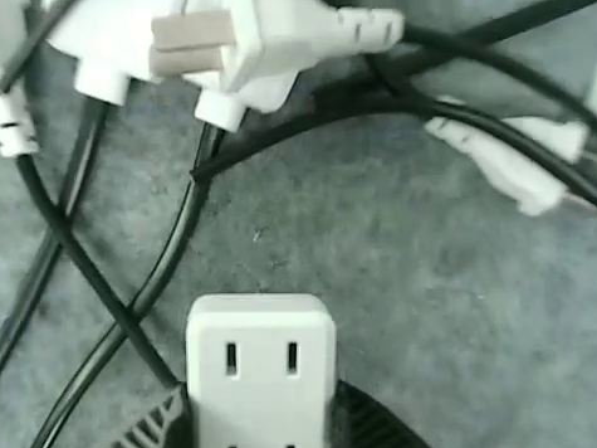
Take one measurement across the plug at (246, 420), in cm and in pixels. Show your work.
Actual span ≈ 2.6 cm
Opposite edges: (195, 420), (327, 420)
Span in the image = 327 − 195 = 132 px
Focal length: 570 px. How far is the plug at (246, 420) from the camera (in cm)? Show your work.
Depth = focal length × actual span / span in the image = 570 × 2.6 / 132 = 11.2 cm
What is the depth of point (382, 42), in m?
0.12
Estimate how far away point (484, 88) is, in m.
0.14
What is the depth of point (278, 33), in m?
0.11
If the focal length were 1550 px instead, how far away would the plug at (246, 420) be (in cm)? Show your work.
Depth = focal length × actual span / span in the image = 1550 × 2.6 / 132 = 30.5 cm
